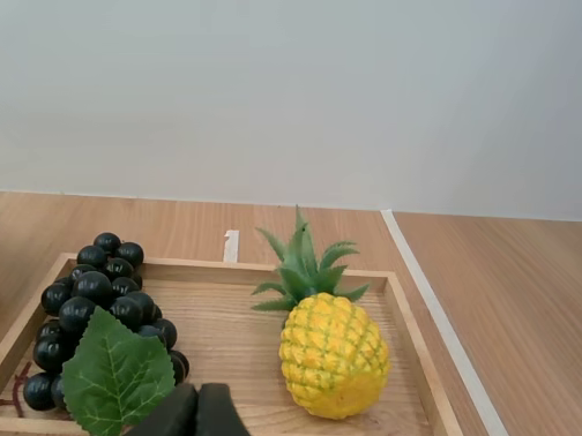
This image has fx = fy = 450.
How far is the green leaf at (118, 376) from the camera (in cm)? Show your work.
Actual size ≈ 5.1 cm
Opposite edges: (87, 431), (141, 336)
Size in the image = √((141 − 87)² + (431 − 336)²) = 109 px
Distance from the camera = focal length × actual size / size in the image = 450 × 5.1 / 109 = 21.1 cm
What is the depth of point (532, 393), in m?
0.29
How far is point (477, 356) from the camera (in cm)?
31.3
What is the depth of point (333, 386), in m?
0.22
